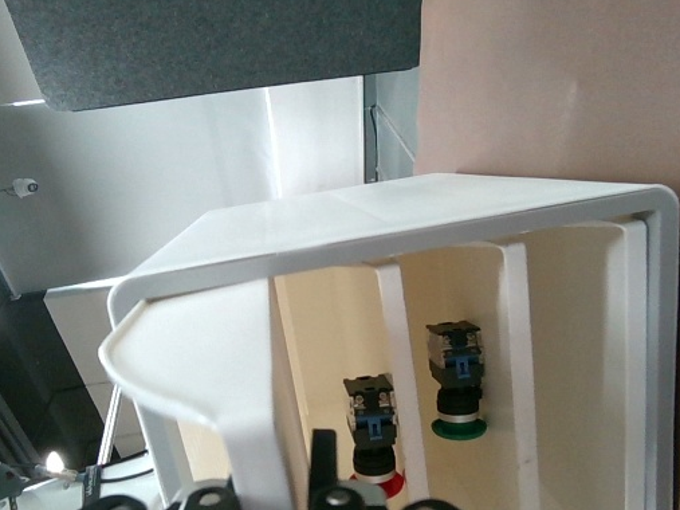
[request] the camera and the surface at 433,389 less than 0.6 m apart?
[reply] yes
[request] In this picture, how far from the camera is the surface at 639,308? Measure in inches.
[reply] 11.3 in
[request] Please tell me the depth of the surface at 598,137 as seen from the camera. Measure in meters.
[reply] 0.345 m
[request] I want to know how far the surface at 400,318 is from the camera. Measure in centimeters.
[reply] 27.2 cm
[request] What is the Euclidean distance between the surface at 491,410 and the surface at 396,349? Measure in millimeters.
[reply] 117 mm
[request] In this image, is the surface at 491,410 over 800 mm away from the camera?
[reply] no
